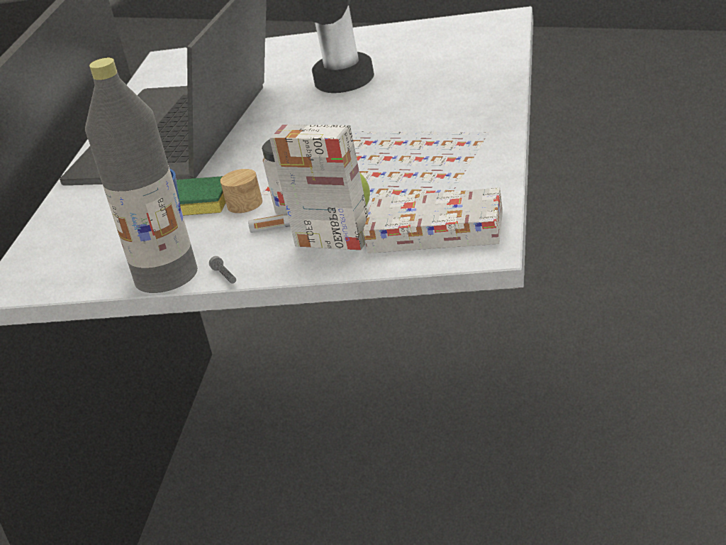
Distance of the laptop near 210,93 from the lens?
A. 4.0 m B. 1.9 m
Answer: B
Who's farther from the camera here, pixel 302,318 or the cylinder near 241,191?
A. the cylinder near 241,191 B. pixel 302,318
Answer: B
Estimate depth: the bottle near 137,184.
A. 6.4 m B. 3.1 m C. 1.5 m
Answer: C
Which is farther out, the box near 434,221 or pixel 360,20?
A. the box near 434,221 B. pixel 360,20
Answer: B
